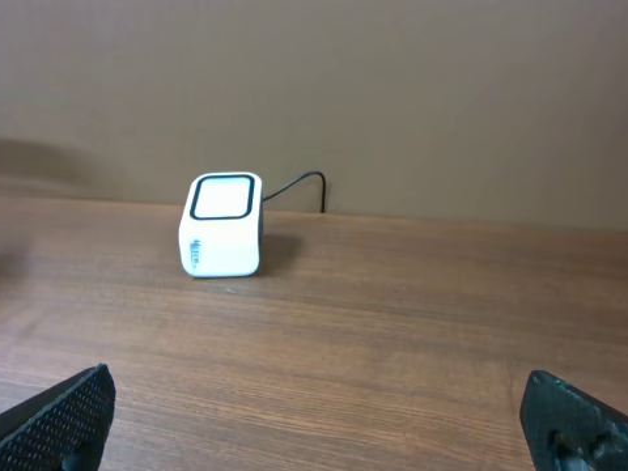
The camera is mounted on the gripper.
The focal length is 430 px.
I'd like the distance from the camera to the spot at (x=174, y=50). Depth: 57.9 centimeters.
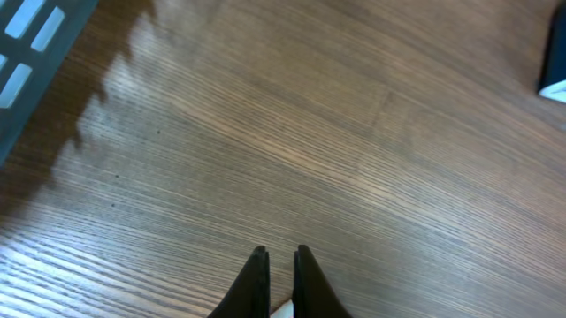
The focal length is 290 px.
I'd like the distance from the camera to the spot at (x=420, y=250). Depth: 27.8 centimeters.
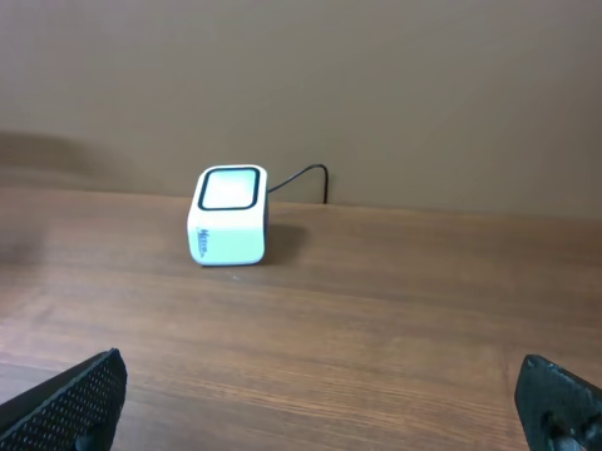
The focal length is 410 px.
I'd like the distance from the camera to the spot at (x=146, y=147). Depth: 67.9 centimeters.
